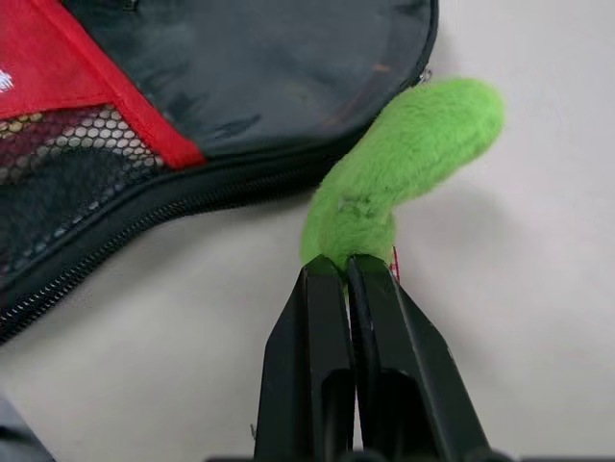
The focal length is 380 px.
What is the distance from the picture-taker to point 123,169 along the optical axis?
13.1 cm

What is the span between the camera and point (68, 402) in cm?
12.9

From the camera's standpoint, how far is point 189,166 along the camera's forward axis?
134 millimetres

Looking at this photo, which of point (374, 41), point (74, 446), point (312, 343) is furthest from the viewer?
point (374, 41)

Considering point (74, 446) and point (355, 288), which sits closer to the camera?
point (355, 288)

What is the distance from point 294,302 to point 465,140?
56 mm

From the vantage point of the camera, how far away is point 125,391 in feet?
0.434

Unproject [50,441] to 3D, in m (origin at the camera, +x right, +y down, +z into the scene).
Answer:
(-0.084, 0.070, 0.124)

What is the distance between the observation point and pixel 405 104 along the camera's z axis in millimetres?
94

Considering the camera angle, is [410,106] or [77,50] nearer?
[410,106]

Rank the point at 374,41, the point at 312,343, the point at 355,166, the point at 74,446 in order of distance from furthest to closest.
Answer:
1. the point at 374,41
2. the point at 74,446
3. the point at 355,166
4. the point at 312,343

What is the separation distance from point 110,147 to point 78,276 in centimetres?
4.7

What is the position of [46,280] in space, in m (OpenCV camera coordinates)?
(-0.085, 0.016, 0.124)

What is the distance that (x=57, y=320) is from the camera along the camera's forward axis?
137 mm

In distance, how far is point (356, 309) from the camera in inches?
2.87

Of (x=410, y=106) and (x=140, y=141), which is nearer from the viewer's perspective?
(x=410, y=106)

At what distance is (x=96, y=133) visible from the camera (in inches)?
5.31

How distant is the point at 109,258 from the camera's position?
142 mm

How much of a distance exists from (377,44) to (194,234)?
4.69 inches

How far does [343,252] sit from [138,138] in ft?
0.294

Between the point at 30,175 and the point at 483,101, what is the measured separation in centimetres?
14.2

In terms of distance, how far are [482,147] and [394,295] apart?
4.8cm

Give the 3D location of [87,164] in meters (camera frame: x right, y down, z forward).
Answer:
(-0.074, -0.023, 0.130)
